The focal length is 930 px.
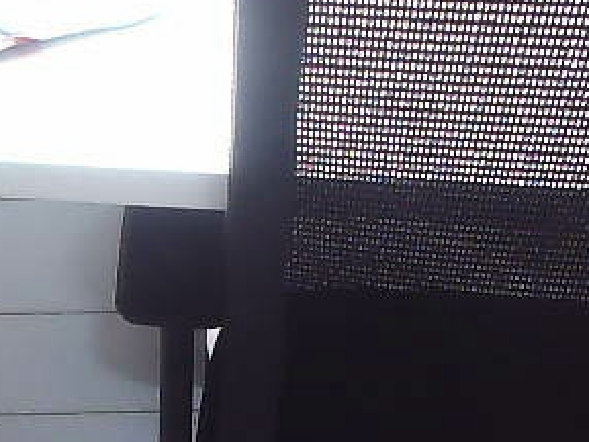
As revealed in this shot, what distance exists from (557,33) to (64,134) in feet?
0.971

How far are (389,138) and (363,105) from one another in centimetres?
2.2

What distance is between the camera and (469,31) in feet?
1.361

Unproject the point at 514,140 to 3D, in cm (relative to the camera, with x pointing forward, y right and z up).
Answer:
(44.8, 10.4, 3.8)

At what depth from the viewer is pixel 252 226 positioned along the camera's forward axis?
0.473 m

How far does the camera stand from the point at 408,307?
1.658ft

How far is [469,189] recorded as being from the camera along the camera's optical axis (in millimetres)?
462

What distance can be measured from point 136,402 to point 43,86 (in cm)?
41.6

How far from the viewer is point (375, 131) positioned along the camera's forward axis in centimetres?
44.3

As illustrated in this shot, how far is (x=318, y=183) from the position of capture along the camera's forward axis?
0.457 meters

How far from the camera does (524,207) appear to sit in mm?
469

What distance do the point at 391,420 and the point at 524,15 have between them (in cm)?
25.3

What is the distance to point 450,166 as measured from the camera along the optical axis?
45.5 centimetres

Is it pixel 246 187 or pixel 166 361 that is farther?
pixel 166 361

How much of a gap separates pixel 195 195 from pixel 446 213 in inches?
5.86

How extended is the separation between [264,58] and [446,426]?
0.257 meters

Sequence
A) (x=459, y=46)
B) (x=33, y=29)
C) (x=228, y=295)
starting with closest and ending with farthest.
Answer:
1. (x=459, y=46)
2. (x=228, y=295)
3. (x=33, y=29)

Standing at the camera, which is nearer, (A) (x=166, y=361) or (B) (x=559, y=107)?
(B) (x=559, y=107)

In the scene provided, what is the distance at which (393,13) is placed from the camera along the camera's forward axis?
1.338 feet

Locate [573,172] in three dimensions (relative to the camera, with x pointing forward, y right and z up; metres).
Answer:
(0.460, 0.135, 0.023)

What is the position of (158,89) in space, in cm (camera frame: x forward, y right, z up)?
(63.2, -9.4, 9.1)

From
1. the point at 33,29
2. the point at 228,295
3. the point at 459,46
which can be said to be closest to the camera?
the point at 459,46

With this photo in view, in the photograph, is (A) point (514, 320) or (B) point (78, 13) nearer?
(A) point (514, 320)
